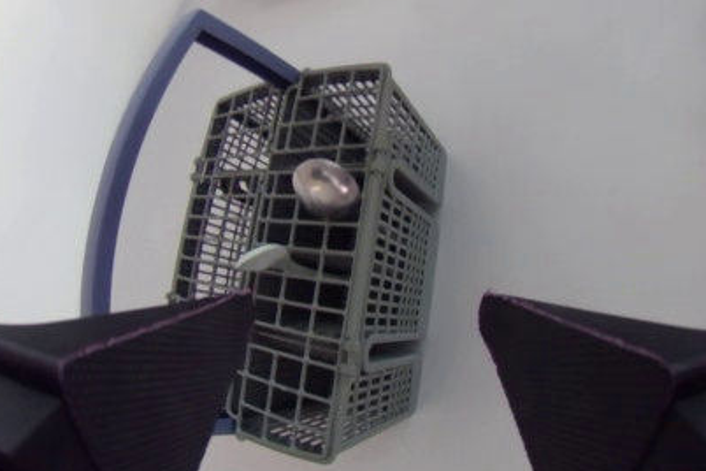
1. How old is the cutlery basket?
The photo doesn't show how old it is.
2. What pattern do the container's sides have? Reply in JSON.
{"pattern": "open grid"}
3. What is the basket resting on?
A plain, pale surface
4. From this photo, how wide is the basket at column 348, row 127? A rough figure will do.
~18 cm.
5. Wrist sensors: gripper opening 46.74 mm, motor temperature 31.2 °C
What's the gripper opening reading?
46.74 mm
